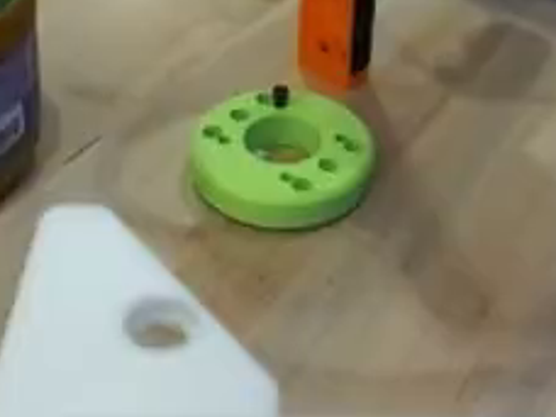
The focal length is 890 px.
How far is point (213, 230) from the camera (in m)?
0.409
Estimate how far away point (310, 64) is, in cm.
51.1
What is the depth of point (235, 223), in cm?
41.3
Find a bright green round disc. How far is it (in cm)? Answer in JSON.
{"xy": [281, 152], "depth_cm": 45.0}
